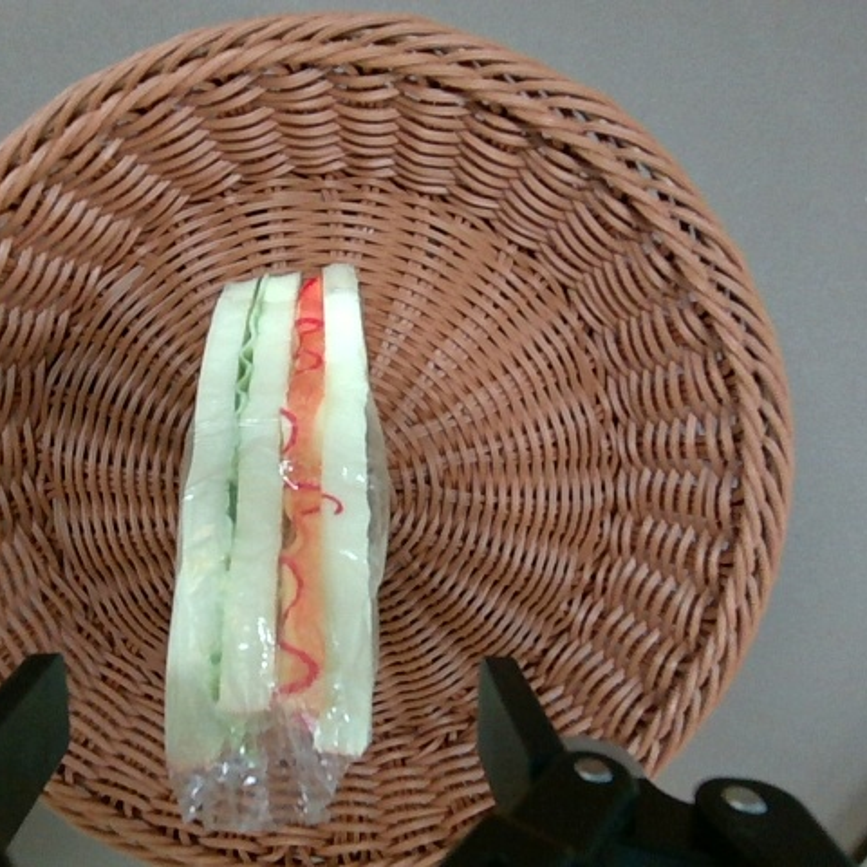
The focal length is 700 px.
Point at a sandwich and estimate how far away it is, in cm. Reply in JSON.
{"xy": [275, 542], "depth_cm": 17.6}
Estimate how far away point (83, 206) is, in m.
0.221
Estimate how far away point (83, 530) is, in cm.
26.9
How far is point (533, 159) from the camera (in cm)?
20.9
